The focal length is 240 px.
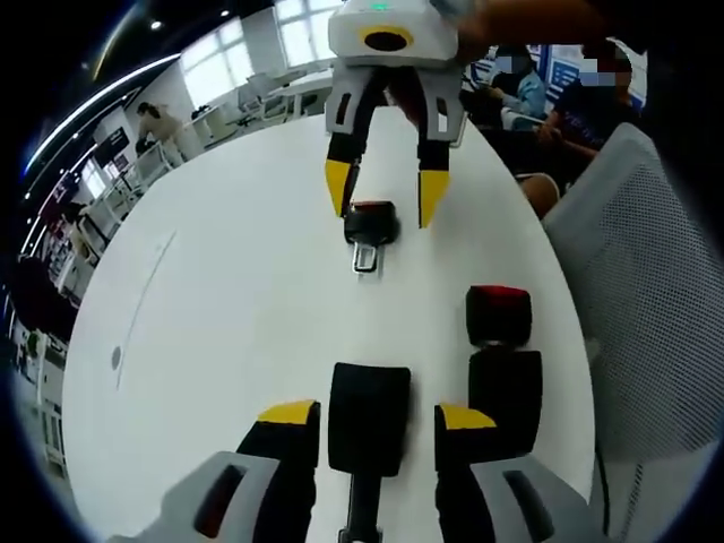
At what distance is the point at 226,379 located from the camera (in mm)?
184

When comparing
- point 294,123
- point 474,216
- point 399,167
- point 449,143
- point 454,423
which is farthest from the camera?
point 294,123

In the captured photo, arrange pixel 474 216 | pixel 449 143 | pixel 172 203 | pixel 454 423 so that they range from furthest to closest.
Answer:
pixel 172 203 > pixel 474 216 > pixel 449 143 > pixel 454 423

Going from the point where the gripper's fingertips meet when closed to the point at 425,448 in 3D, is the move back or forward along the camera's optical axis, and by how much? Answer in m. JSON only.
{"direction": "forward", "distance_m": 0.029}

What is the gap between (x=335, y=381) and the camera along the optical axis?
0.487 feet

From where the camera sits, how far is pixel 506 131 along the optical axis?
2.636ft

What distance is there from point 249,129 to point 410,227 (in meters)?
3.584

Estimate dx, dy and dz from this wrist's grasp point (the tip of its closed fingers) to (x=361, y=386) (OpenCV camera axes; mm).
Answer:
(-11, 5, 29)

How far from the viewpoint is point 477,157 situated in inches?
12.91

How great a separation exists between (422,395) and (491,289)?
0.097m

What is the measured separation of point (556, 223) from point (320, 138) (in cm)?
45.9

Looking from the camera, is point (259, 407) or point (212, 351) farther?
point (212, 351)

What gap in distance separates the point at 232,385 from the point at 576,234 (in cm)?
39.7

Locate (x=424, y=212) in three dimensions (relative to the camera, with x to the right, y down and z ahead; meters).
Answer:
(0.041, -0.058, 0.177)

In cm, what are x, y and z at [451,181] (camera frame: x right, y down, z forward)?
(10.8, -14.5, 29.4)

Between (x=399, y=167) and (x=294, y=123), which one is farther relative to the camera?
(x=294, y=123)

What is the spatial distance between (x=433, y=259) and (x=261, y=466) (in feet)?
0.708

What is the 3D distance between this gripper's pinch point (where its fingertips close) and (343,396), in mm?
37

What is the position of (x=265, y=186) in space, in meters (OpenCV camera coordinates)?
(-0.178, -0.169, 0.347)

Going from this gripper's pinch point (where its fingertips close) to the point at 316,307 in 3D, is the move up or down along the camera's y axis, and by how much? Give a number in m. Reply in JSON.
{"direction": "up", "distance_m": 0.041}

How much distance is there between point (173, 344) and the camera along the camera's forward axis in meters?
0.207

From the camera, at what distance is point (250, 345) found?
0.201 meters

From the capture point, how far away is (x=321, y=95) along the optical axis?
2.035 metres

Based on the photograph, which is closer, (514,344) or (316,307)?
(514,344)

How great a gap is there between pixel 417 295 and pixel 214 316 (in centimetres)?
21.4

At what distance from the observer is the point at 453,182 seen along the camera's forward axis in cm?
29.2

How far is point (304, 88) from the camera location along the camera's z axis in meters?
1.460
